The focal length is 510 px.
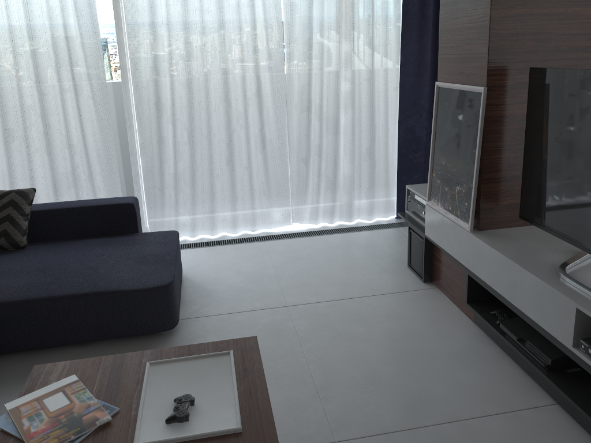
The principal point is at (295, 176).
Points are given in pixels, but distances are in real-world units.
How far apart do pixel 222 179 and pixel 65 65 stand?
1.38 m

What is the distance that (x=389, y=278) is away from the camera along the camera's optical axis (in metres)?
3.17

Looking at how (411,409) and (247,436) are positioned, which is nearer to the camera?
(247,436)

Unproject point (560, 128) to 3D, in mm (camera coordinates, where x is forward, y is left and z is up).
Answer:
(2097, -1089, 194)

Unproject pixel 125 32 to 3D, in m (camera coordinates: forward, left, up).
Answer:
(3.69, 1.23, 1.04)

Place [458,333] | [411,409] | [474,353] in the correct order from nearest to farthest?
[411,409] → [474,353] → [458,333]

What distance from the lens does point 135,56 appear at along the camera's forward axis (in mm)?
3605

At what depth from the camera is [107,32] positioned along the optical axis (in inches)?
145

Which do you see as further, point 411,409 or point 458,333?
point 458,333

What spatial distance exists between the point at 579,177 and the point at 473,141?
55cm

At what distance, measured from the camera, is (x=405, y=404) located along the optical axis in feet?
6.74

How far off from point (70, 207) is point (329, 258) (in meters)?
1.72

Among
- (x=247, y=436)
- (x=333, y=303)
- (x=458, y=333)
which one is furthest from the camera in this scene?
(x=333, y=303)

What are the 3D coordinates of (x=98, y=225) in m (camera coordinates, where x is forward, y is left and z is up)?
(3.24, 1.25, -0.32)

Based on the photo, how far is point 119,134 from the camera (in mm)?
3869

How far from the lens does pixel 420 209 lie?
10.5 ft

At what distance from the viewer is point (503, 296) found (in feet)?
7.35

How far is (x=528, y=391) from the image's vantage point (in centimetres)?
210

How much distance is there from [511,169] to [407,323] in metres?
0.94

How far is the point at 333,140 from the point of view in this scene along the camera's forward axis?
4.01 m

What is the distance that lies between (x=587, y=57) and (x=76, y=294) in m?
2.69

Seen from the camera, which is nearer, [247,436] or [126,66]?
[247,436]

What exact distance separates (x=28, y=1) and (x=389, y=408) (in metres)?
3.32
